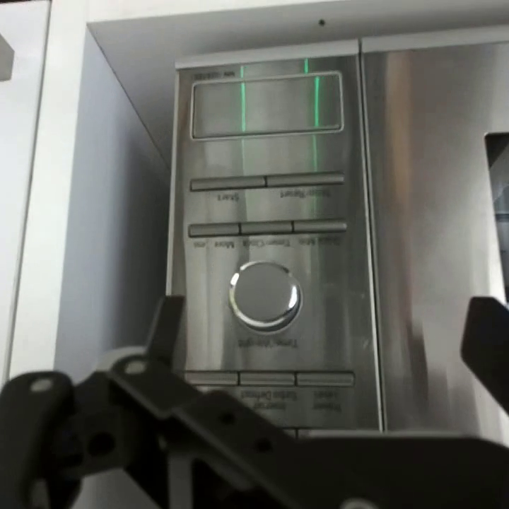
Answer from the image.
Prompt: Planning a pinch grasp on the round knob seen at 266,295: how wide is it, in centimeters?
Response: About 2.8cm across.

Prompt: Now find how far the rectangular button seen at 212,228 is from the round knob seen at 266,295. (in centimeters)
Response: Looks like 4.2cm.

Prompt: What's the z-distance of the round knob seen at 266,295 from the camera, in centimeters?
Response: Somewhere near 20.2cm.

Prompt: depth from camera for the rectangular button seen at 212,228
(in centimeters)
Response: Somewhere near 22.5cm.

